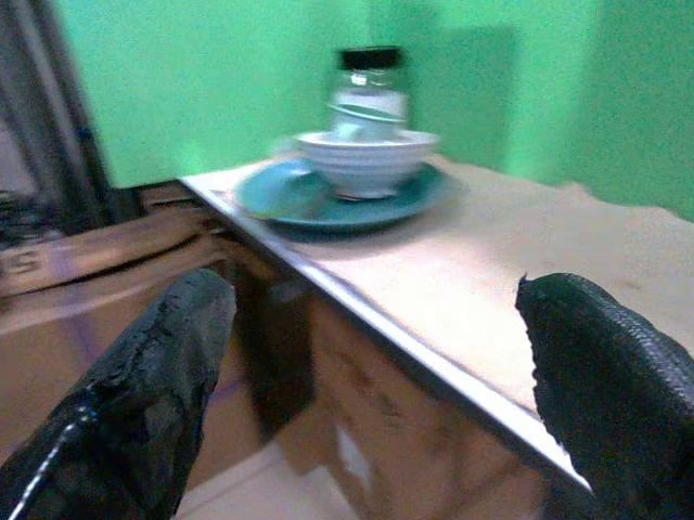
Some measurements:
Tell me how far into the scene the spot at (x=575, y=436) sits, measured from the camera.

~8.0 cm

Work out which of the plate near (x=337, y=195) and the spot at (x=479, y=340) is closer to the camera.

the spot at (x=479, y=340)

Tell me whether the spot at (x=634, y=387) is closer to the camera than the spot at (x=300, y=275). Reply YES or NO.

YES

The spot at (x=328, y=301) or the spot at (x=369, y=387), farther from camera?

the spot at (x=369, y=387)

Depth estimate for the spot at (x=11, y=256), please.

~84.1 cm

